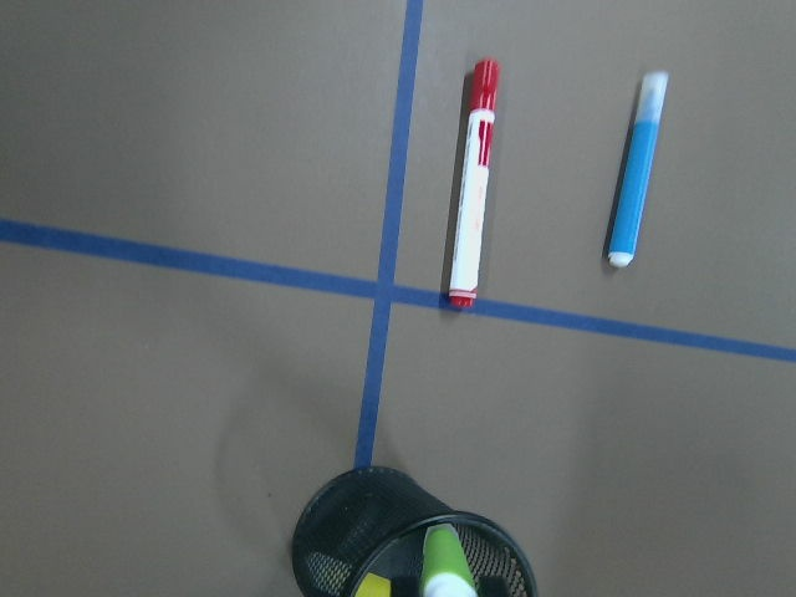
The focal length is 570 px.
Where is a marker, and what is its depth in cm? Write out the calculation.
Pixel: (653, 86)
Edges: (619, 266), (657, 71)
Apparent size = √((657 - 619)² + (266 - 71)²) = 199 px
Physical size ≈ 14.0 cm
Distance = focal length × physical size / apparent size = 570 × 14.0 / 199 = 40.1 cm
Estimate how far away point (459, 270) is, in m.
0.330
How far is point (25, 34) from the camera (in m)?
0.264
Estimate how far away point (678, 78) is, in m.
0.409
